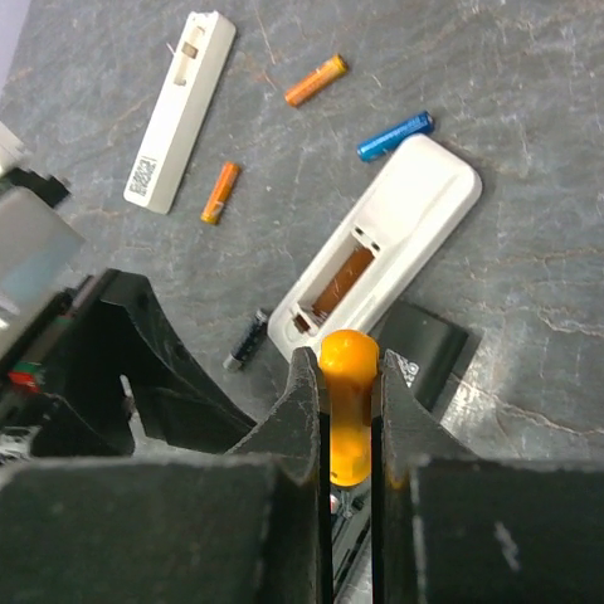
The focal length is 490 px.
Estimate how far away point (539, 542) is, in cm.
3.1
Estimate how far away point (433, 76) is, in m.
0.259
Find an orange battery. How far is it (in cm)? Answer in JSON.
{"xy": [335, 66], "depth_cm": 28.8}
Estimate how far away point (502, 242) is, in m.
0.222
